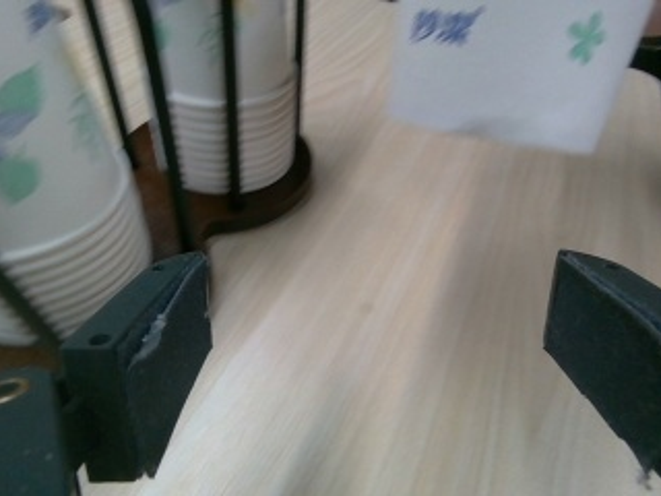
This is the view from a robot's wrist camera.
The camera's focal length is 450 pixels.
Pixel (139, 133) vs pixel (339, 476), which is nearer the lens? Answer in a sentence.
That's pixel (339, 476).
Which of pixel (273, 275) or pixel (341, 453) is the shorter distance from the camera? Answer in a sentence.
Pixel (341, 453) is the nearer one.
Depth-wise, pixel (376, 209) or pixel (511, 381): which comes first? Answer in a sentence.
Pixel (511, 381) is in front.
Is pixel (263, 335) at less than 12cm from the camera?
No
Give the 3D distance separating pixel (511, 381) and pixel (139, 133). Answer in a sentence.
It comes to 23.4cm.
